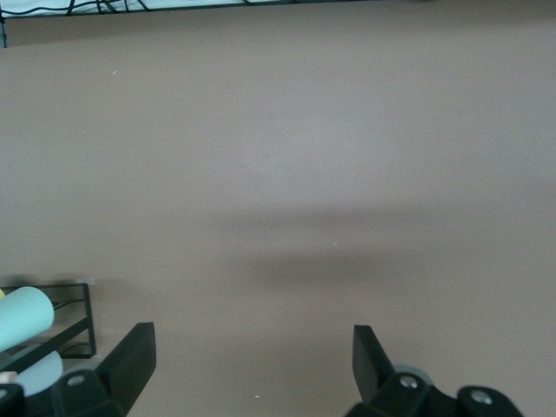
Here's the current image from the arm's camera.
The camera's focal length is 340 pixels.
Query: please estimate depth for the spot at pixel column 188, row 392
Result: I'd estimate 58.5 cm.
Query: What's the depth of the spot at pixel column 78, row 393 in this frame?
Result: Somewhere near 9.9 cm.
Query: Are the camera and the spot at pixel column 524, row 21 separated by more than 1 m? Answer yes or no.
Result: no
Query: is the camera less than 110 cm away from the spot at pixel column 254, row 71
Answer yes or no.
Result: yes
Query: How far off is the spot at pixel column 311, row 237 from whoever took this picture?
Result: Somewhere near 54.3 cm.
